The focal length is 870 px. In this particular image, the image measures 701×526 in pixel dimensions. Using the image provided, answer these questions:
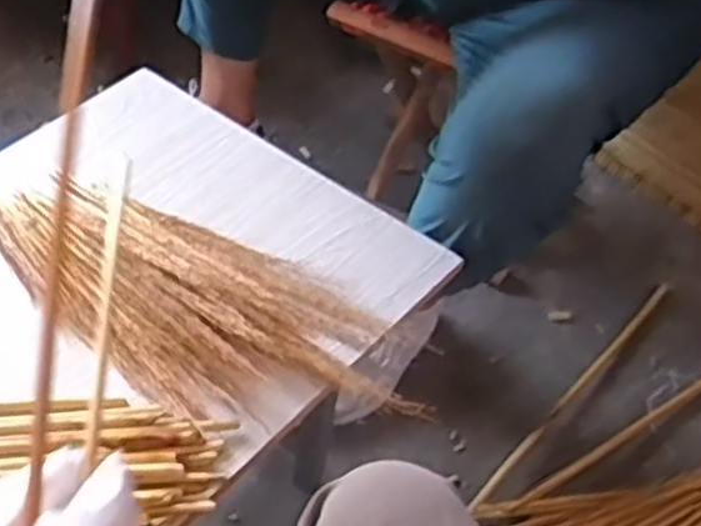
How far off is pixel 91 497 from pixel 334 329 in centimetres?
39.8

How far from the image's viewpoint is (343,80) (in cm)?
141.0

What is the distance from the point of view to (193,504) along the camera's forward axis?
62.9 centimetres

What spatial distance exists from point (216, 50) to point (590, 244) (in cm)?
59.7

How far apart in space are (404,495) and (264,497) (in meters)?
0.459

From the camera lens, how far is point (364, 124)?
4.593ft

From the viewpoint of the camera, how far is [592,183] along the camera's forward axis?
1.328 m

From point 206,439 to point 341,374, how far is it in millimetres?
123

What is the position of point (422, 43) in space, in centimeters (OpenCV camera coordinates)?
(7.7, -25.0, 104.6)

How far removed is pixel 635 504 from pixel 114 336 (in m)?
0.592

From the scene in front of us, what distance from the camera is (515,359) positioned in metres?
1.142

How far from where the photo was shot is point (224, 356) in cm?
68.6

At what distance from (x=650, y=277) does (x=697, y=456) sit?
0.289 meters

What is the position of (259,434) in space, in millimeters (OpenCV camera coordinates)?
(-74, 139, 687)

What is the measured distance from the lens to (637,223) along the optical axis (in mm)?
1315

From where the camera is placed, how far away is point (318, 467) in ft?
3.206

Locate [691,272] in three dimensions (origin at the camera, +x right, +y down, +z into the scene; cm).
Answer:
(46.3, 1.9, 129.7)

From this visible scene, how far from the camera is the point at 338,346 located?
2.447 feet
